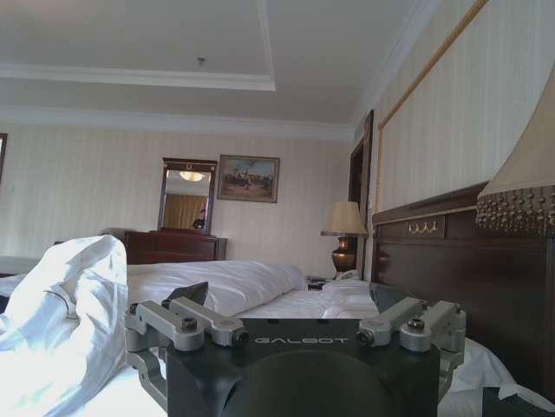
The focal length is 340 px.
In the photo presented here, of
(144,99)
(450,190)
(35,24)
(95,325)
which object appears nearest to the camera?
(95,325)

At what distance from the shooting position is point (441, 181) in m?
1.60

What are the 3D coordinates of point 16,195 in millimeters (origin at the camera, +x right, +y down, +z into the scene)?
(-3511, -219, 4588)

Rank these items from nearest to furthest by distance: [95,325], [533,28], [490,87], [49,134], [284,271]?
[95,325], [533,28], [490,87], [284,271], [49,134]

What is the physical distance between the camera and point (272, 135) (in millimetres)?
4481

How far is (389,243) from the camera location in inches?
88.00

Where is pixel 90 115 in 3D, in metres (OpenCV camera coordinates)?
(-2.513, -1.317, 4.632)

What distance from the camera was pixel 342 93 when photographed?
3527mm

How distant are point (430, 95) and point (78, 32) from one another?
2.93 m

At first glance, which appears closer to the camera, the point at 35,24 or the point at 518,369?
the point at 518,369

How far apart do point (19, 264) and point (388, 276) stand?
406.7cm

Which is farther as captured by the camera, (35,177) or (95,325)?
(35,177)

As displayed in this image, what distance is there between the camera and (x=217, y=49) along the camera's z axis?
10.036ft

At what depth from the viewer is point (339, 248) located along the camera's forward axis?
10.076ft

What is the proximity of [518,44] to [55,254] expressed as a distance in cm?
163.5

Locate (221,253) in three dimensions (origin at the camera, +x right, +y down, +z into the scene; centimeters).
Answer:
(-63.4, 51.1, 413.9)

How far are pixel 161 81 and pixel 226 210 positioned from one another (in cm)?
171.4

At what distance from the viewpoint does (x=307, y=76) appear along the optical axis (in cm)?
319.7

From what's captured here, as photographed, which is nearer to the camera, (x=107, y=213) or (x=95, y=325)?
(x=95, y=325)

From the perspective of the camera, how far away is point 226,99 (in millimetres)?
3898

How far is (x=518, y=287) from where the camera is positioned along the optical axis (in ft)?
3.15

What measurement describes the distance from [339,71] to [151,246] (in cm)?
279.7

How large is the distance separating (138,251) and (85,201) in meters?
1.24
